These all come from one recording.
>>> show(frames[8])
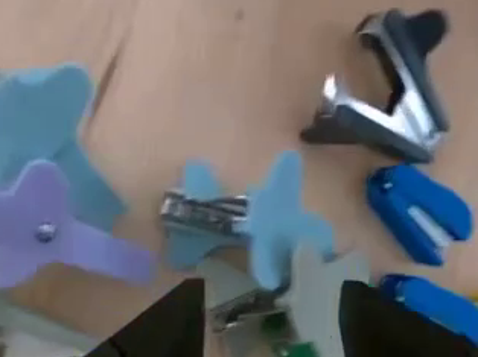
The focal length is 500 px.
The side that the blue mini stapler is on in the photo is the right.
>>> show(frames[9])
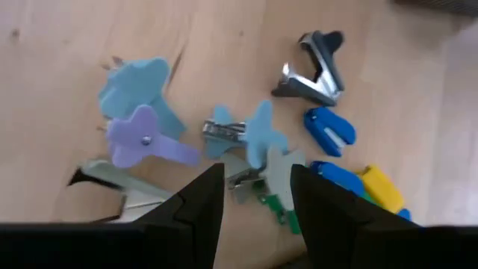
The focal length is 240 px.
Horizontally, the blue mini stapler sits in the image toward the right.
